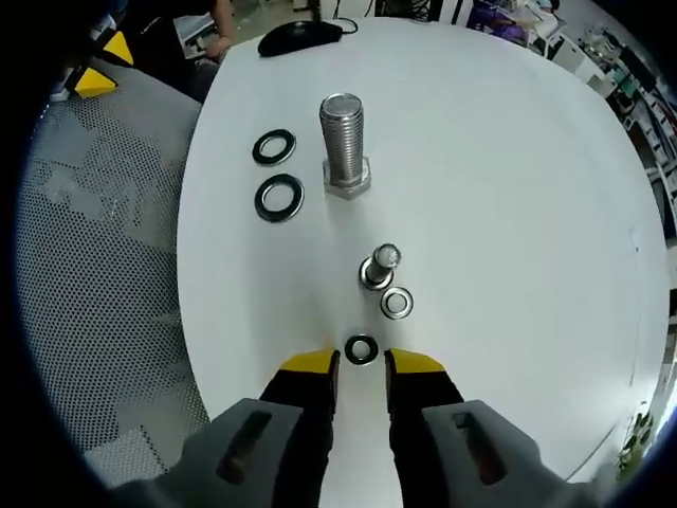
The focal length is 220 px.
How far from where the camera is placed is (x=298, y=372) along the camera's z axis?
80 mm

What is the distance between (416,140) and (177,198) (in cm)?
22.6

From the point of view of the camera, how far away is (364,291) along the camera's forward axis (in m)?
0.129

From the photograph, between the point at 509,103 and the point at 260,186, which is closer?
the point at 260,186

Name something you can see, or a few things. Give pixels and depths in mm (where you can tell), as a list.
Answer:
- white table (508, 159): 146 mm
- large bolt (344, 143): 94 mm
- small dark washer (361, 348): 122 mm
- small threaded stud (379, 267)

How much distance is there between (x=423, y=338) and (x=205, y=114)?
11.44 inches

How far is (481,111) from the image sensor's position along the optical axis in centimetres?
15.8

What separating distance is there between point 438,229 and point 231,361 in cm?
16.3

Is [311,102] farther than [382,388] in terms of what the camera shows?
Yes

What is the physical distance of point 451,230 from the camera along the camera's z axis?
13.4 cm

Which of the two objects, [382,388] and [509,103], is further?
[509,103]

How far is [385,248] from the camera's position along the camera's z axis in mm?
72

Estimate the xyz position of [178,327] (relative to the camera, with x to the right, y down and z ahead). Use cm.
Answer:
(-15.5, 6.6, 14.7)

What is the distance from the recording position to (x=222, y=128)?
0.162 meters

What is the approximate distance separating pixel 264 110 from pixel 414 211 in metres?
0.160

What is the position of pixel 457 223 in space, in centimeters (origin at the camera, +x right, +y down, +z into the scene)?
(7.0, -2.0, 13.5)

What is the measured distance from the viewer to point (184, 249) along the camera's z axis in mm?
138

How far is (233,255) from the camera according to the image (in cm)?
13.5
